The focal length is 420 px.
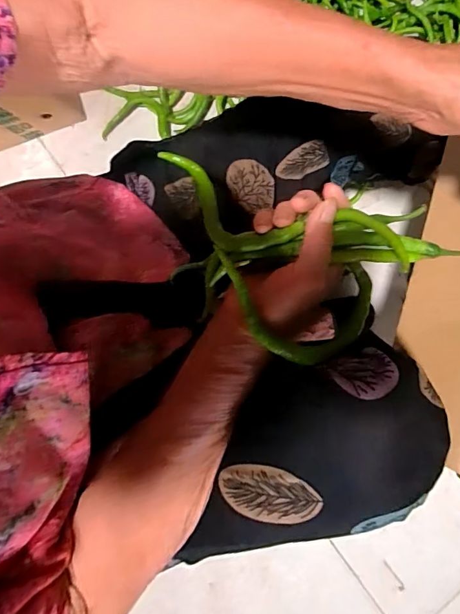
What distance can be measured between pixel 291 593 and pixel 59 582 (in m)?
0.543

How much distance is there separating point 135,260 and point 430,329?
0.302 m

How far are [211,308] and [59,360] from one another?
0.344 ft

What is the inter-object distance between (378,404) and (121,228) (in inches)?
12.44

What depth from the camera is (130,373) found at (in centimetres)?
42.1

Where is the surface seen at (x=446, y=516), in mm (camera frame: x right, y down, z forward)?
(348, 312, 660)

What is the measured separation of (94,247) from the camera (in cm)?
44.7

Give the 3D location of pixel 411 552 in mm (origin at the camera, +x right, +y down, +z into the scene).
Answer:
(298, 367, 687)

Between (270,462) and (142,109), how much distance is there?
74.5cm

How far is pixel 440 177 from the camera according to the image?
41.3cm

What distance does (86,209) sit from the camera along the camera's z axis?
0.466m

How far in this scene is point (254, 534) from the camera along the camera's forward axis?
1.141ft

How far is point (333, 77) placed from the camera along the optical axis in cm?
24.1

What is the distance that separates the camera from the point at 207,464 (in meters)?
0.344

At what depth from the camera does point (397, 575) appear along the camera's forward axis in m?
0.697

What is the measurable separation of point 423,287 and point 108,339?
29.9 cm

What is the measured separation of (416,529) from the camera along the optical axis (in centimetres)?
68.0

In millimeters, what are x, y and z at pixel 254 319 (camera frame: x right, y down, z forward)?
(24, 3, 304)
